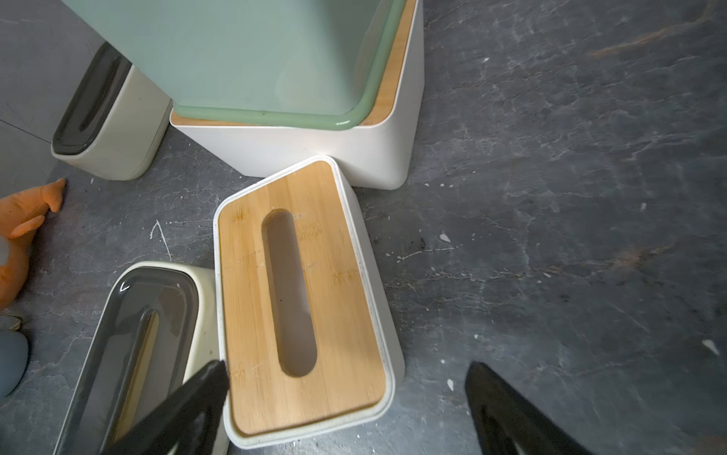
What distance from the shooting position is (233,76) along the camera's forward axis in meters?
0.15

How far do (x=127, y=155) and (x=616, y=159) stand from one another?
0.53m

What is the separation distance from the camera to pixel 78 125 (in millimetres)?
343

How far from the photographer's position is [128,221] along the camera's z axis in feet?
1.18

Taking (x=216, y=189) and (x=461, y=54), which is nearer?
(x=461, y=54)

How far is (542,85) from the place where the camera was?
22.9 centimetres

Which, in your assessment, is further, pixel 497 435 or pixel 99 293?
pixel 99 293

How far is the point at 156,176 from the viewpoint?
367 mm

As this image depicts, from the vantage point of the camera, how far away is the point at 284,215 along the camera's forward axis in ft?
0.68

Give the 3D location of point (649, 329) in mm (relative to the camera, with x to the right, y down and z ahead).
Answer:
(194, 61, 165)

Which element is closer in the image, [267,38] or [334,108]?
[267,38]

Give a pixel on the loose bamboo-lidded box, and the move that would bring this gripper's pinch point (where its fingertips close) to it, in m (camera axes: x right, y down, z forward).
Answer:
[299, 300], offset (-0.038, -0.001, 0.094)

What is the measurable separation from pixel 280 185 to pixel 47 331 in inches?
16.49

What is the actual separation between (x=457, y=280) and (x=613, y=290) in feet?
0.33

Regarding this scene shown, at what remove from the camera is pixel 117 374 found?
0.674 feet

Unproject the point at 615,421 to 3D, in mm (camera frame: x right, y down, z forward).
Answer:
(165, 112, 159)

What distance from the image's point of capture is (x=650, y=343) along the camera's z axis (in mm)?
163

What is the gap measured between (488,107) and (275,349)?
0.874 ft
